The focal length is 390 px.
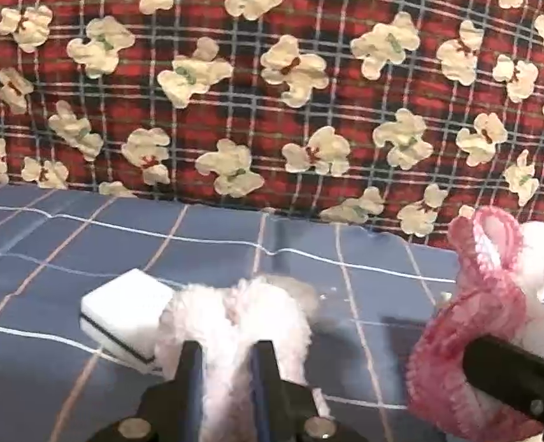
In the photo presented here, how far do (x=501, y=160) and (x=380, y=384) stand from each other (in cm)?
36.4

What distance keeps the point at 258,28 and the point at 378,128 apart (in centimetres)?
17.0

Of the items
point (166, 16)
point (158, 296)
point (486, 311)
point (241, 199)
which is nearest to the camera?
point (486, 311)

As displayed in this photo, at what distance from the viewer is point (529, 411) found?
0.086m

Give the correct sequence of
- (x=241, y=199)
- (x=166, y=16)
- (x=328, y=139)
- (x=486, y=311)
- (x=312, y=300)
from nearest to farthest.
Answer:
(x=486, y=311) < (x=312, y=300) < (x=166, y=16) < (x=328, y=139) < (x=241, y=199)

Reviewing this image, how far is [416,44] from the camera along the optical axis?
37.6cm

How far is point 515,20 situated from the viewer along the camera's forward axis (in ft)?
1.185

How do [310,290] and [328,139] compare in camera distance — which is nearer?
[310,290]

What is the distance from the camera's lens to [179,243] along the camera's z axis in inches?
14.45

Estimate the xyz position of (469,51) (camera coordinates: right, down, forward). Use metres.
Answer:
(0.233, -0.199, 0.380)

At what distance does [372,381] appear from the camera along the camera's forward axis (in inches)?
9.33

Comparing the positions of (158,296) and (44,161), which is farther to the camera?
(44,161)

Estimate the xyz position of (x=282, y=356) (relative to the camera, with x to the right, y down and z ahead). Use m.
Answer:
(0.004, 0.044, 0.122)

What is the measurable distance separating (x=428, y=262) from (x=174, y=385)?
39.9 centimetres

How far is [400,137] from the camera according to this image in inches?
16.73

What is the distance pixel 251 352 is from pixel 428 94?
0.388 meters

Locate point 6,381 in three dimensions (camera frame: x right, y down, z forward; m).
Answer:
(-0.149, 0.089, 0.169)

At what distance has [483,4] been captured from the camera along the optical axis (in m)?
0.353

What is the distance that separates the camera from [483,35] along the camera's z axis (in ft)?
1.218

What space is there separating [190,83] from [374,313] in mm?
291

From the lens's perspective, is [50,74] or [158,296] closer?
[158,296]

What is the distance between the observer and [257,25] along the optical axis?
36.2cm

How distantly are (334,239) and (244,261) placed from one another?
4.97 inches
